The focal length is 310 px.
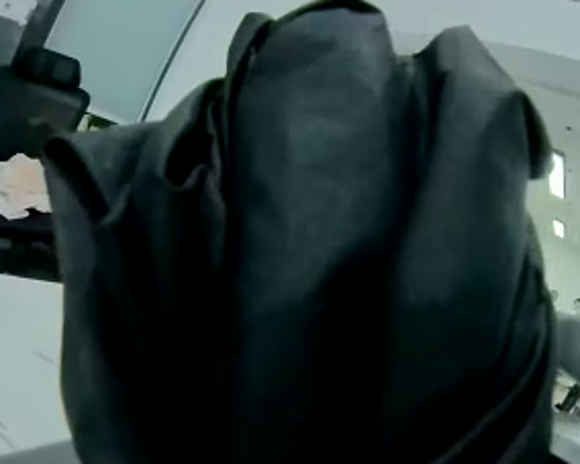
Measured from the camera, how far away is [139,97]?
223.4cm

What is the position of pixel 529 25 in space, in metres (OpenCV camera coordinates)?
(1.354, -1.304, 1.315)

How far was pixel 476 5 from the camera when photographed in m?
1.605

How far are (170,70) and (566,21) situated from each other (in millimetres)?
2593

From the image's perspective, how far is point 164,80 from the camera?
2164mm

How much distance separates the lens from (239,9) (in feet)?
6.704

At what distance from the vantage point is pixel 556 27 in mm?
1188

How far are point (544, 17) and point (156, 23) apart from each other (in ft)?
8.432

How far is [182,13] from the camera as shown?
2.080 metres

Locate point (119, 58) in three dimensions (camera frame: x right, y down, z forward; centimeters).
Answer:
(-126.0, -123.4, 203.5)

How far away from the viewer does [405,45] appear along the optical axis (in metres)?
2.216

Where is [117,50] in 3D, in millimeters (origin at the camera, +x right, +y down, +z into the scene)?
(-1269, -1283, 2003)

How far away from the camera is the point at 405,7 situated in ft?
6.808

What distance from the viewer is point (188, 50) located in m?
2.032
